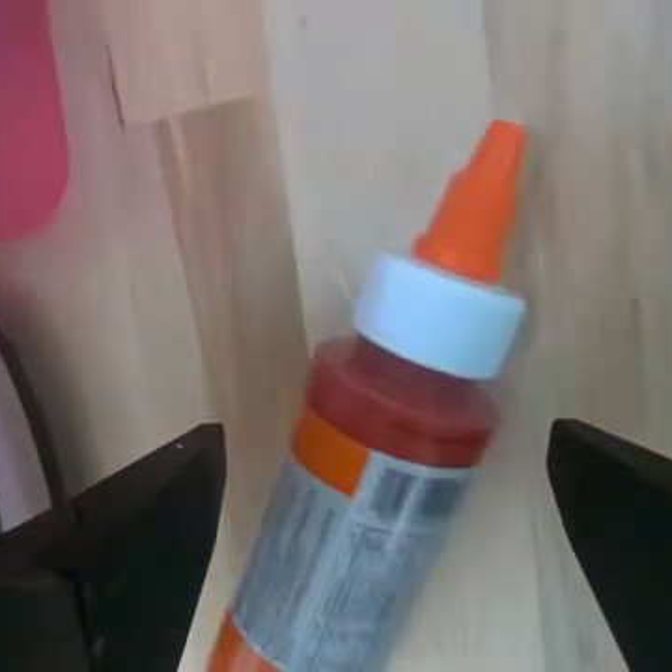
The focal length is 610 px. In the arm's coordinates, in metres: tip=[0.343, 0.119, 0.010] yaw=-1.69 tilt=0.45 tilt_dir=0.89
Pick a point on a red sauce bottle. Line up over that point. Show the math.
Red sauce bottle: at (381, 430)
Going straight down, the gripper lands at: (395, 447)
Error right in the picture ≈ 0.001 m
Error up in the picture ≈ 0.006 m
Picture right, in the arm's axes = (cos(yaw), sin(yaw)) = (cos(-1.69), sin(-1.69)) = (-0.119, -0.993)
Picture up, in the arm's axes = (-sin(yaw), cos(yaw)) = (0.993, -0.119)
Move = error right × picture right + error up × picture up = 0.001 × (-0.119, -0.993) + 0.006 × (0.993, -0.119) = (0.006, -0.002) m
New position = tip + move = (0.343, 0.119) + (0.006, -0.002) = (0.349, 0.117) m
Distance to move = √(0.006² + (-0.002)²) = 0.006 m
Lined up already (within 0.02 m)? 0.006 < 0.02, so yes
